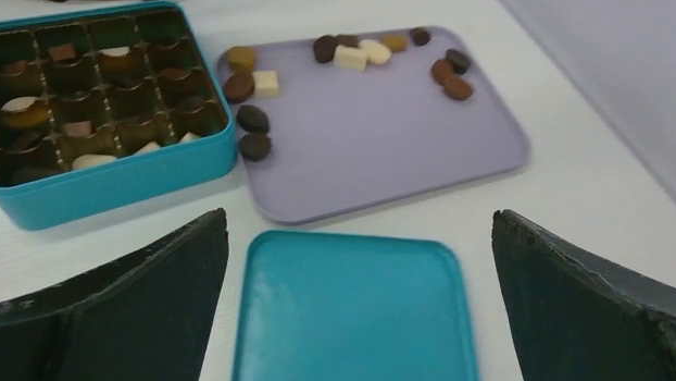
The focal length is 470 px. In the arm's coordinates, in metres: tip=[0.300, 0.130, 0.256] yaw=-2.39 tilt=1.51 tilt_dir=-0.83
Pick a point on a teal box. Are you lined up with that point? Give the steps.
Teal box: pixel (96, 83)
Spot straight below the gripper: (288, 378)
Error right in the image ≈ -0.199 m
Error up in the image ≈ 0.237 m
Image right, in the arm's axes = (cos(yaw), sin(yaw)) = (cos(-2.39), sin(-2.39)) = (-0.731, -0.683)
Image up, in the arm's axes = (-sin(yaw), cos(yaw)) = (0.683, -0.731)
Move = error right · image right + error up · image up = -0.199 · (-0.731, -0.683) + 0.237 · (0.683, -0.731) = (0.307, -0.037) m
New position = tip + move = (0.300, 0.130) + (0.307, -0.037) = (0.607, 0.093) m
Length of the move = √(0.307² + (-0.037)²) = 0.309 m
Lined up (within 0.02 m)? 0.309 ≥ 0.02, so no
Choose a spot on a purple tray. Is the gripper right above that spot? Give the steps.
Purple tray: pixel (377, 143)
Spot straight below the gripper: (288, 378)
Error right in the image ≈ 0.070 m
Error up in the image ≈ 0.227 m
Image right, in the arm's axes = (cos(yaw), sin(yaw)) = (cos(-2.39), sin(-2.39)) = (-0.731, -0.683)
Image up, in the arm's axes = (-sin(yaw), cos(yaw)) = (0.683, -0.731)
Move = error right · image right + error up · image up = 0.070 · (-0.731, -0.683) + 0.227 · (0.683, -0.731) = (0.104, -0.214) m
New position = tip + move = (0.300, 0.130) + (0.104, -0.214) = (0.404, -0.084) m
Length of the move = √(0.104² + (-0.214)²) = 0.238 m
Lined up (within 0.02 m)? 0.238 ≥ 0.02, so no
